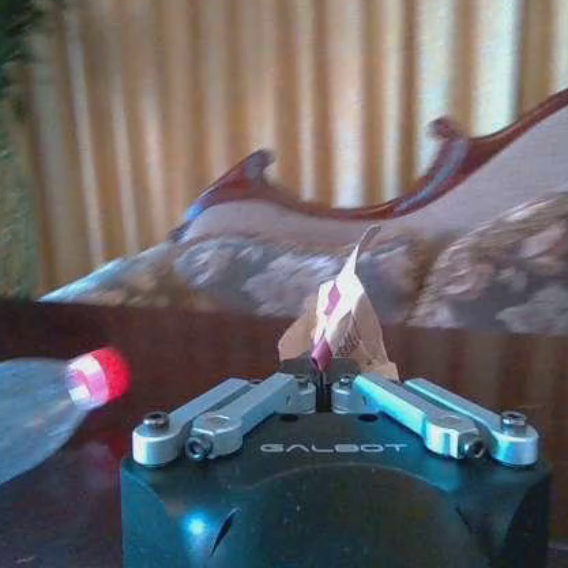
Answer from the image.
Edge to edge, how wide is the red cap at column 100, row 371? Probably around 3.3 centimetres.
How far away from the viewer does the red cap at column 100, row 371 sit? The depth is 32.0 centimetres.
